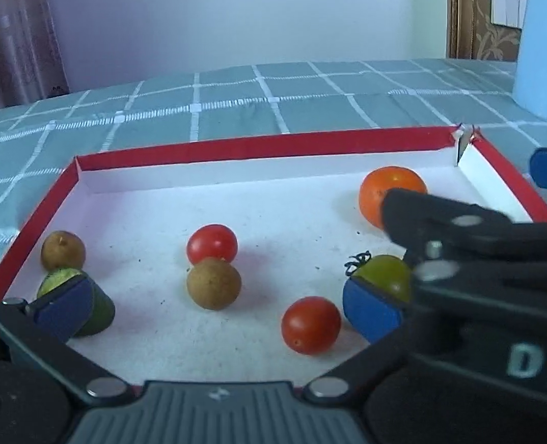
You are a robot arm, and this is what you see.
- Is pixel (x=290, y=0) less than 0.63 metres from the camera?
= no
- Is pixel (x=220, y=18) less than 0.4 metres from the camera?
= no
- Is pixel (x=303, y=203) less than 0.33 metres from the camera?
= yes
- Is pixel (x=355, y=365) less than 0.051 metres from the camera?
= no
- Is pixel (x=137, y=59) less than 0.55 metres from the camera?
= no
